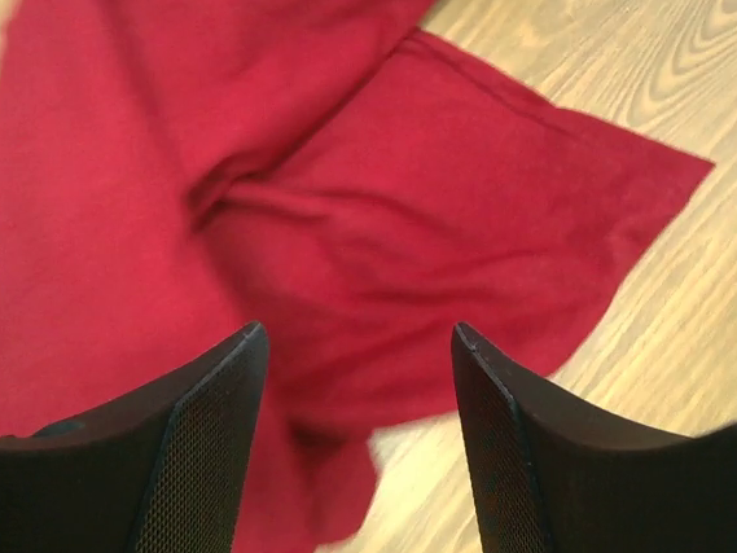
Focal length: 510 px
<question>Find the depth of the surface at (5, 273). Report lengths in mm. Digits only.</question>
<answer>199</answer>
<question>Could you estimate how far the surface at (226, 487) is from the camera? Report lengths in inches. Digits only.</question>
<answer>4.3</answer>
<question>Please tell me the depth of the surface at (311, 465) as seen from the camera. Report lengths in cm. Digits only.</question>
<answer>22.2</answer>
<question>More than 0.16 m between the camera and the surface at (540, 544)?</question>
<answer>no</answer>
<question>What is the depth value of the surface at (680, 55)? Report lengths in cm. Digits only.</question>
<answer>26.9</answer>
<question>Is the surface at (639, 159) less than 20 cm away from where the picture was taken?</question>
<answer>no</answer>
